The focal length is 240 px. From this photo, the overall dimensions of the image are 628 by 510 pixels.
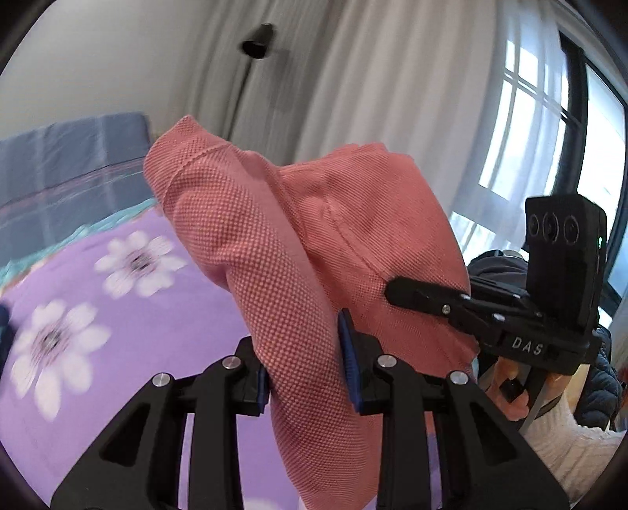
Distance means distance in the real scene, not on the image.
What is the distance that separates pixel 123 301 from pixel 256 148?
86.9 cm

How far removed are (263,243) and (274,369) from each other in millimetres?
45

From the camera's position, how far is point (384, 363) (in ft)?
0.243

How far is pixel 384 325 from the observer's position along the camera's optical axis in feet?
0.451

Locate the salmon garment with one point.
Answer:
[298,235]

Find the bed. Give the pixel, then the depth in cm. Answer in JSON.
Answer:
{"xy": [117, 314], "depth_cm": 35.7}

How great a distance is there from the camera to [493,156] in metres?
0.728

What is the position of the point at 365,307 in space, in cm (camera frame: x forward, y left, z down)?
(13.8, -3.2, 3.0)

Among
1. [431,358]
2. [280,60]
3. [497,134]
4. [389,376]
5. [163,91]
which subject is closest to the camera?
[389,376]

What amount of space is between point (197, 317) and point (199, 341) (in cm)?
6.4

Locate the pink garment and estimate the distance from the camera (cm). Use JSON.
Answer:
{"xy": [283, 251], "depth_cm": 8.7}

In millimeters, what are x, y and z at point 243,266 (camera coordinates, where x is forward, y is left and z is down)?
(82, 23, 3)

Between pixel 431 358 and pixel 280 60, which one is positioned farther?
pixel 280 60

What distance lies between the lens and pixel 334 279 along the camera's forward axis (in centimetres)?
14.2

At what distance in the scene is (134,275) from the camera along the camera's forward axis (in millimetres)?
472

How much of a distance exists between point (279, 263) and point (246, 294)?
0.016m

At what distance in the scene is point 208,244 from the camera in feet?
0.273

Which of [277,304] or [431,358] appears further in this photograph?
[431,358]

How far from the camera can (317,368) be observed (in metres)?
0.082

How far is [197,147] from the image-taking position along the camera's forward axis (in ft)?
0.279
